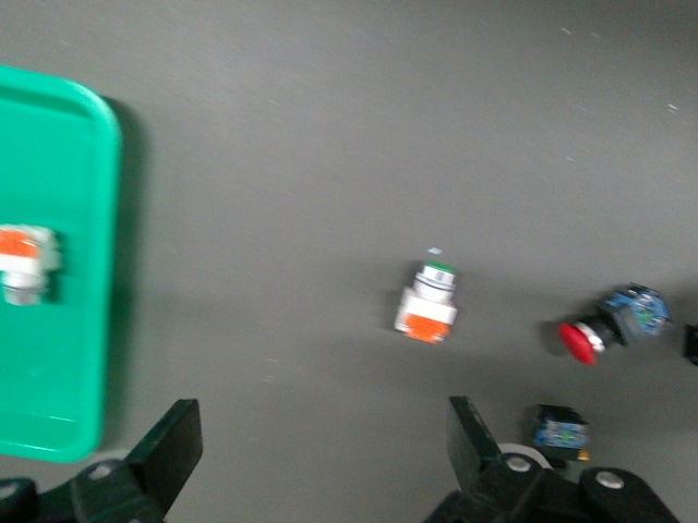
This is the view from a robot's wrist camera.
Does the green tray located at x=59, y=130 lie left or right of the jaws?
A: left B: right
-> A
by how far is the green tray above or below the gripper axis in the wrist cam image
A: down 0.157 metres B: up 0.157 metres
-> B
How deep is the green tray relative to the fingertips, in the gripper's pointing direction?
A: 0.190 metres B: 0.134 metres
-> A
